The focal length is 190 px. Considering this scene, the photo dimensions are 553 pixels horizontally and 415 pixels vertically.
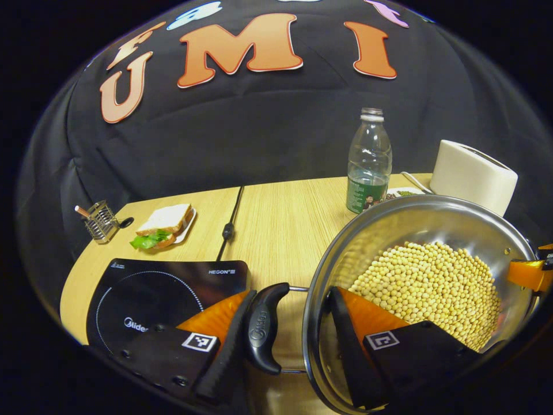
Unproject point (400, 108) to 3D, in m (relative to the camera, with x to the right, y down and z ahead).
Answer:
(0.355, -0.334, 0.367)

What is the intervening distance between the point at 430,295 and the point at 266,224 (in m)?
0.292

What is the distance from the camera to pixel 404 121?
39.2 cm

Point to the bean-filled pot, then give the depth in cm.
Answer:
[381,230], 16.9 cm

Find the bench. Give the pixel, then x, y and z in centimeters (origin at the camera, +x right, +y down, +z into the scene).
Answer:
(277,225), at (0.1, 3.7, 33.2)

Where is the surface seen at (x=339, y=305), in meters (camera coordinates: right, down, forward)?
(0.041, 0.076, 0.102)

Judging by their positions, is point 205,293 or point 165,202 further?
point 165,202

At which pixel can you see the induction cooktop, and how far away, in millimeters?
(162, 294), 165 millimeters

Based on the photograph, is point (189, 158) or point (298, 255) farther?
point (189, 158)

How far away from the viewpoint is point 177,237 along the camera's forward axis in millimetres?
314

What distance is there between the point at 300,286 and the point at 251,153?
1.387ft

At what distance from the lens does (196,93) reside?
0.372 meters

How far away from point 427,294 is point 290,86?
53.4 centimetres

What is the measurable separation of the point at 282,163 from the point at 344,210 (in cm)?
26.2

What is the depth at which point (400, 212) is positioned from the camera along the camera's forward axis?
0.540 ft

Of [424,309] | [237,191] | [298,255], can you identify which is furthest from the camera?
[237,191]

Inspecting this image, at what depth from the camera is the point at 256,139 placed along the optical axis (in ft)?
1.556

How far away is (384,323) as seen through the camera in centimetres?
7.1

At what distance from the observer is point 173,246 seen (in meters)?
0.308

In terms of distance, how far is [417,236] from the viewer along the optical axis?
177 mm
